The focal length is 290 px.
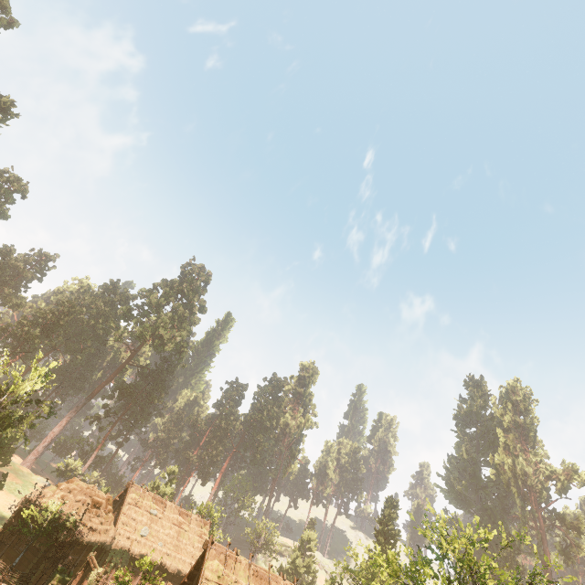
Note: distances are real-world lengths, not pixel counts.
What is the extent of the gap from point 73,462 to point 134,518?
28246 mm

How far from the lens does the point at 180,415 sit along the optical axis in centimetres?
7612

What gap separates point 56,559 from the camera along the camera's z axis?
76.3ft

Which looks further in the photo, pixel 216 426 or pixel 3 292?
pixel 216 426

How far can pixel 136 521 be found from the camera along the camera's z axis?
32.2 metres

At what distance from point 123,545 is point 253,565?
17.3 meters

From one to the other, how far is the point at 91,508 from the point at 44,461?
5707 cm

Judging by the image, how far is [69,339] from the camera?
63.8 metres

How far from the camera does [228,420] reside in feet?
256

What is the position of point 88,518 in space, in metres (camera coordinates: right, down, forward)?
(-18.77, 20.79, 26.88)

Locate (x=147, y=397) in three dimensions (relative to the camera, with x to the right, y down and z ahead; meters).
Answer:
(-31.58, 22.81, 63.75)

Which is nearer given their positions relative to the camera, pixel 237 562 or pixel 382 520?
pixel 237 562

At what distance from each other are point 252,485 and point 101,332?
175ft

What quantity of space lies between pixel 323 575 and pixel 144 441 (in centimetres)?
6104

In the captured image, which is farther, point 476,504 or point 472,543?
point 476,504

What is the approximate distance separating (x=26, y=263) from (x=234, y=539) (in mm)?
83332

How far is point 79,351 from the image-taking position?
65.3 m

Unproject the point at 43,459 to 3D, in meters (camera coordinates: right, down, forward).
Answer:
(-58.54, 39.21, 68.75)

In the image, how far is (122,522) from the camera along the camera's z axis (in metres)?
31.1

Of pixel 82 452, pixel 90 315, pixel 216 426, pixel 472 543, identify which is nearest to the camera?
pixel 472 543

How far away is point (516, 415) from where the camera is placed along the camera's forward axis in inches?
3017

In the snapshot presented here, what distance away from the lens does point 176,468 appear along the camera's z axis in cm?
5078

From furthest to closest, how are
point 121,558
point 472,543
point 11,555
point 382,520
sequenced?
point 382,520 > point 121,558 > point 11,555 > point 472,543
